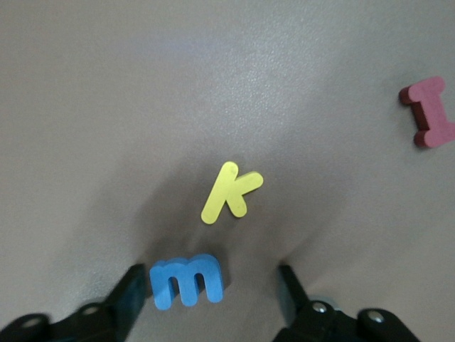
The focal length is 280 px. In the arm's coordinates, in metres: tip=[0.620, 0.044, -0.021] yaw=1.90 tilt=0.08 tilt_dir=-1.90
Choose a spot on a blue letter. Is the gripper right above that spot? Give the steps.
Blue letter: pixel (183, 270)
Going straight down, the gripper lands at: (210, 272)
Offset right in the picture ≈ -0.011 m
Offset up in the picture ≈ 0.011 m
Picture right, in the arm's axes = (cos(yaw), sin(yaw)) = (cos(1.90), sin(1.90)) = (-0.323, 0.946)
Picture up, in the arm's axes = (-sin(yaw), cos(yaw)) = (-0.946, -0.323)
Move = offset right × picture right + offset up × picture up = -0.011 × (-0.323, 0.946) + 0.011 × (-0.946, -0.323) = (-0.007, -0.014) m
Goal = tip + move = (0.620, 0.044) + (-0.007, -0.014) = (0.613, 0.030) m
Distance to move = √((-0.007)² + (-0.014)²) = 0.016 m
Lined up (within 0.02 m)? 0.016 < 0.02, so yes
